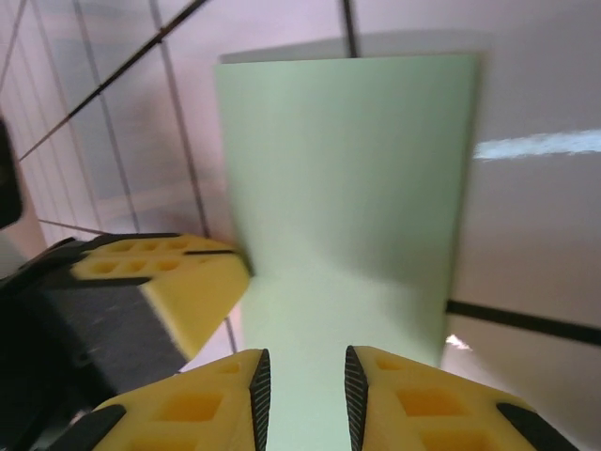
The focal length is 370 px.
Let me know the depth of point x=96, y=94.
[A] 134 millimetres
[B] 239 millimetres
[B] 239 millimetres

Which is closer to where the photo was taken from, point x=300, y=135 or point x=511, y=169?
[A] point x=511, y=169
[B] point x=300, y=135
[A] point x=511, y=169

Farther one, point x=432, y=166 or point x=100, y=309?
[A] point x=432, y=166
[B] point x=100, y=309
[B] point x=100, y=309

